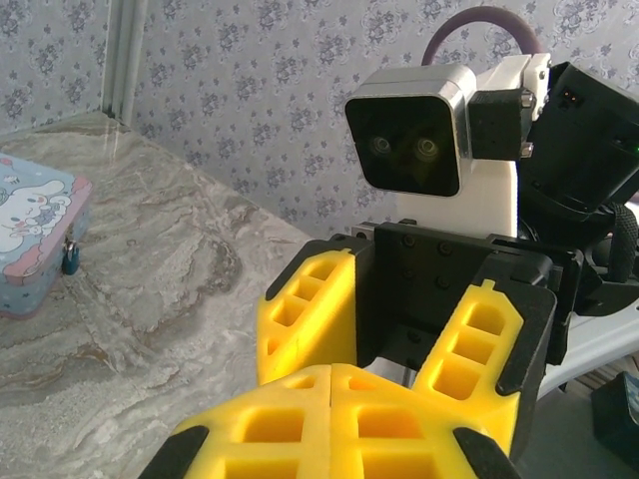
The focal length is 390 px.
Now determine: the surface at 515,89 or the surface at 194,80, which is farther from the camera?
the surface at 194,80
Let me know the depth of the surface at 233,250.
~0.624 m
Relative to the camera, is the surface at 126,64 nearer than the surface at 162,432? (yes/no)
no
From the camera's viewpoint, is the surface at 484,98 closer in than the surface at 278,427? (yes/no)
no
